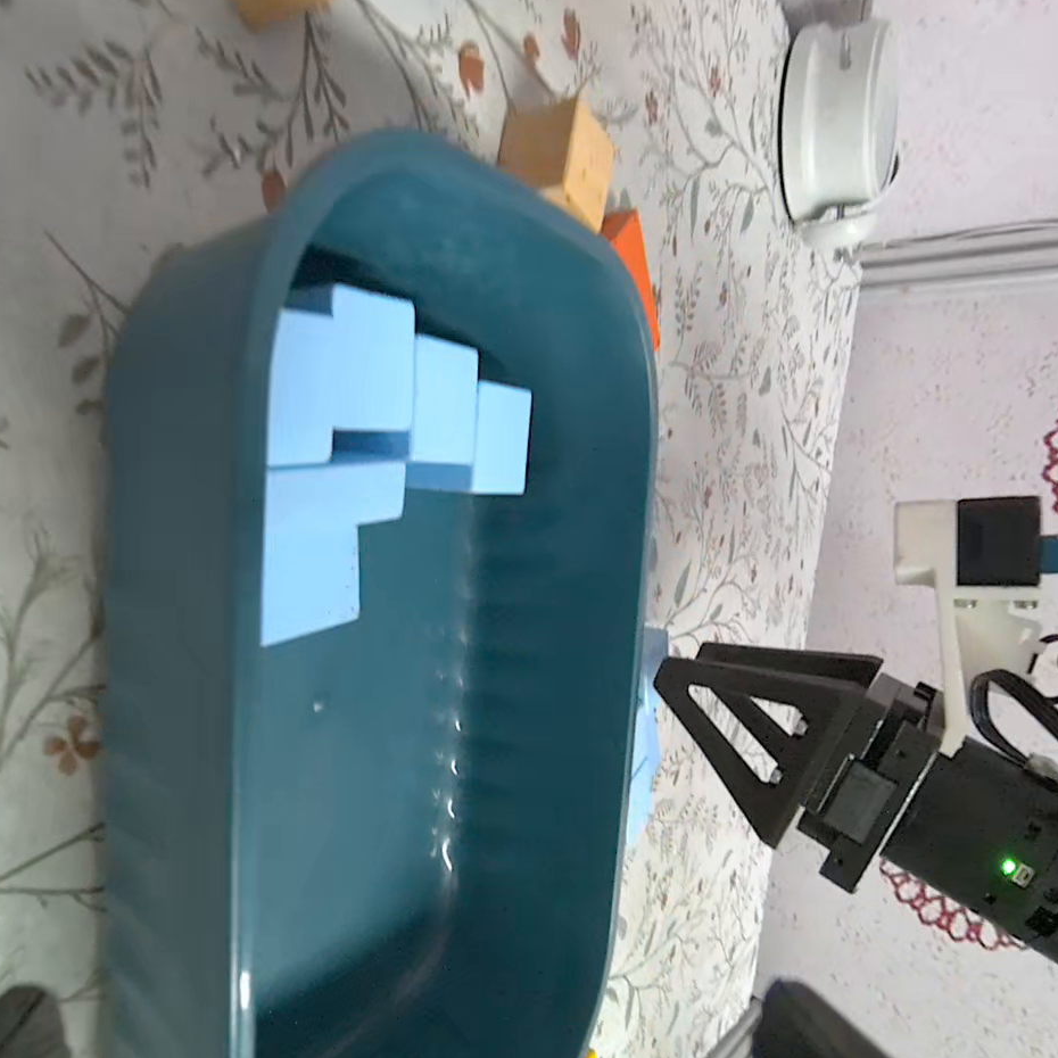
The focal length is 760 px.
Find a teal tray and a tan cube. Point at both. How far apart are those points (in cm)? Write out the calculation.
Teal tray: at (361, 788), depth ~ 22.8 cm
Tan cube: at (559, 154), depth ~ 24.9 cm
Gap in the image plane ~ 19.9 cm
Depth gap = 24.9 - 22.8 = 2.1 cm
Straight-line distance = sqrt(gap in the image plane**2 + depth gap**2) = sqrt(19.9**2 + 2.1**2) = 20.0 cm
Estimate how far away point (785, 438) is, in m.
0.56
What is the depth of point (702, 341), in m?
0.42
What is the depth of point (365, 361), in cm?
17.0
